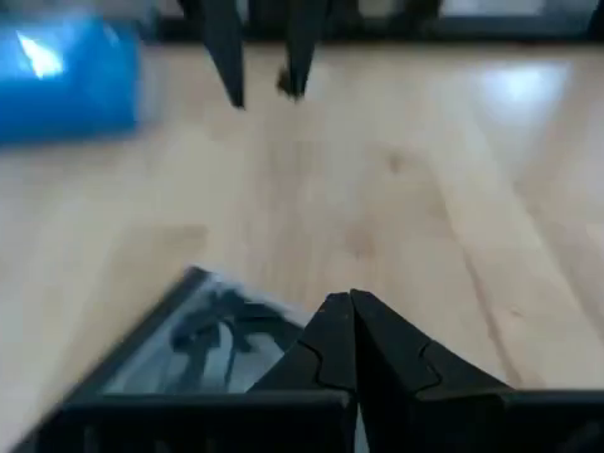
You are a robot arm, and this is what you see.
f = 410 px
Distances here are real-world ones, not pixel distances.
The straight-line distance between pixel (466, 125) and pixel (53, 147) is 307 millimeters.
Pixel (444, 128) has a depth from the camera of 308 millimeters.
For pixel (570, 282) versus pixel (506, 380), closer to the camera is pixel (506, 380).
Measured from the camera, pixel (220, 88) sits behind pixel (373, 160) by 88 millimeters.
